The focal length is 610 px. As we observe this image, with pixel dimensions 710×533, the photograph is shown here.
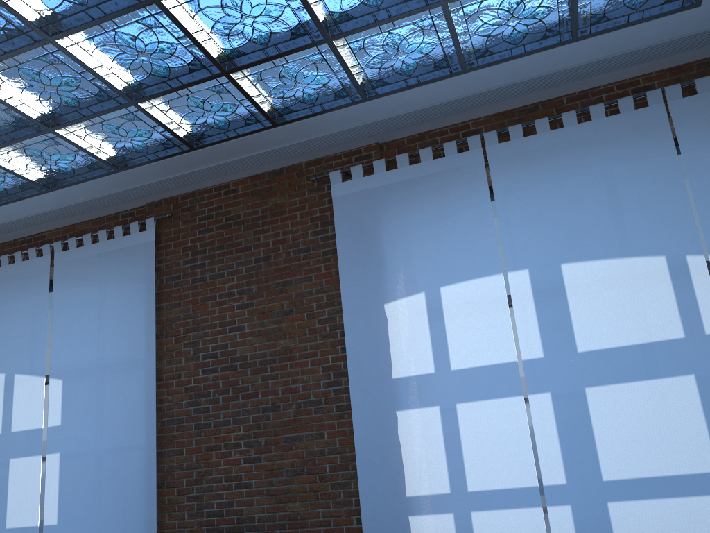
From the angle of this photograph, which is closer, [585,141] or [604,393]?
[604,393]

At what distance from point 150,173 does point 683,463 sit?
477 centimetres

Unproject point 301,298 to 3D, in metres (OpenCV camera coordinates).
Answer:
(-0.46, 0.07, 5.26)

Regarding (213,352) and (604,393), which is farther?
(213,352)

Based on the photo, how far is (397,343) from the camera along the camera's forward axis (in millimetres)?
4799

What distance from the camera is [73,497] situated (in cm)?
549

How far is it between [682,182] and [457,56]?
1.83 m

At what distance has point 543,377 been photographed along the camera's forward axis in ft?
14.4

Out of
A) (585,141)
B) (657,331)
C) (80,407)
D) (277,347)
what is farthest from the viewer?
(80,407)

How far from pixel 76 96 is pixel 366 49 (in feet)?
6.83

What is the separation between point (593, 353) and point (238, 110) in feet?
10.4

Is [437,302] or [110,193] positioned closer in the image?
[437,302]

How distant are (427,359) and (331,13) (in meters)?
2.51

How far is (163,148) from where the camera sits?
516 centimetres

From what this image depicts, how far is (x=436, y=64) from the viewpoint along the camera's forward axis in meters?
4.41

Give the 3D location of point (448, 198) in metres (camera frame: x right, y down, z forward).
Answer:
(0.75, -0.75, 4.94)

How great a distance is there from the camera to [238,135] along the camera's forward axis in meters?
5.05

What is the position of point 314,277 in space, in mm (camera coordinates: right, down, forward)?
(-348, -118, 5264)

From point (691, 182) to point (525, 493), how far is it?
8.12 ft

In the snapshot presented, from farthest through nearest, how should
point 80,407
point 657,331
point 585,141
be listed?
point 80,407 > point 585,141 > point 657,331

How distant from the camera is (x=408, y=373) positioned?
4.72m

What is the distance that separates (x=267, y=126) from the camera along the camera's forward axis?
4.97 meters

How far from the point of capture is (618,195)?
449 cm
